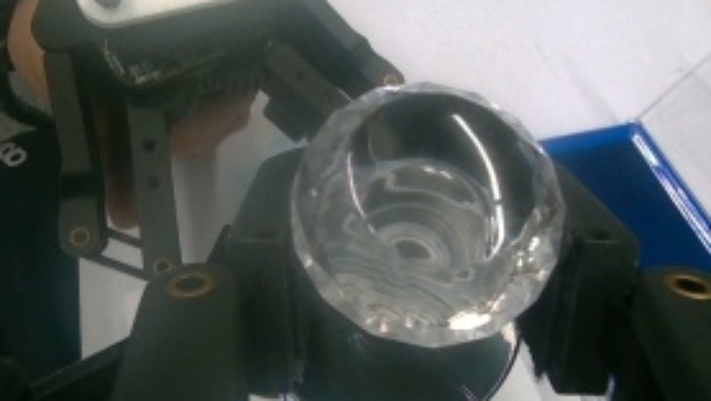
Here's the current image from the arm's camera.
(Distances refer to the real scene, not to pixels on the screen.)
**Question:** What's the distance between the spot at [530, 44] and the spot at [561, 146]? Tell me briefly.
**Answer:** roughly 9.2 cm

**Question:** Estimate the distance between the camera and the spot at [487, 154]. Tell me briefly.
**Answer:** 8.6 cm or so.

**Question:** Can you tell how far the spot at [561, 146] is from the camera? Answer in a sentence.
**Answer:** It's roughly 27.3 cm from the lens.

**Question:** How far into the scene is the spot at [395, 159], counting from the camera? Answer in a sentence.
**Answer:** I'd estimate 9.0 cm.

